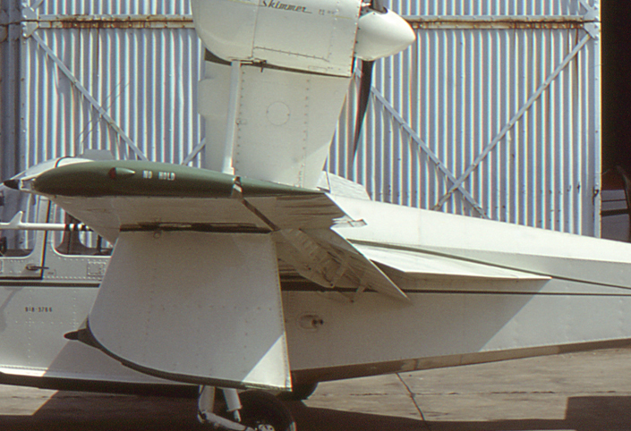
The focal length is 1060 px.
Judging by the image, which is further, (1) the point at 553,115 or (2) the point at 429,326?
(1) the point at 553,115

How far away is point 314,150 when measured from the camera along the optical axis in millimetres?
7205

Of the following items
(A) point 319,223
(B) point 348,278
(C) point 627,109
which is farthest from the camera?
(C) point 627,109

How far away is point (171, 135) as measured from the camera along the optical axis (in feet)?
46.1

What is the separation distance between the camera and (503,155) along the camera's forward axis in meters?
14.1

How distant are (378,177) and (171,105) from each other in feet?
9.56

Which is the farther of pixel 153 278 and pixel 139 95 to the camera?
pixel 139 95

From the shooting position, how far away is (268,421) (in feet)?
26.5

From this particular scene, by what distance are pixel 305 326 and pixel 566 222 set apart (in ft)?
20.8

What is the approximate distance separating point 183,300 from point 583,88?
27.9 feet

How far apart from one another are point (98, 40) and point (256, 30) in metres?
7.72

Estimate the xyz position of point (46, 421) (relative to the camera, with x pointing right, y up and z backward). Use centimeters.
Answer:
(-251, -193, -997)

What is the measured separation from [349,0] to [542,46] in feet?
25.4

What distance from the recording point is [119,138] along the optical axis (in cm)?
1409

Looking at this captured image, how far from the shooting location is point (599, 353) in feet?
45.7

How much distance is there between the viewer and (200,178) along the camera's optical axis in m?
5.66

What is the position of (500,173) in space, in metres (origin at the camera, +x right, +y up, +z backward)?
(2.49, 0.57, -14.10)

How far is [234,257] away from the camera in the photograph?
7.26 metres

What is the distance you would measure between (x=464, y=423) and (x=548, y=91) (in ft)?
19.7

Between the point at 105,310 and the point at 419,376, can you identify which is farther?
the point at 419,376

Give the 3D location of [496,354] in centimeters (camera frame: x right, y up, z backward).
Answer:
(151, -116, -878)

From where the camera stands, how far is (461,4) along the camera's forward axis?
1415 centimetres

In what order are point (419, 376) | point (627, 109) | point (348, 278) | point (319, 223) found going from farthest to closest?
1. point (627, 109)
2. point (419, 376)
3. point (348, 278)
4. point (319, 223)
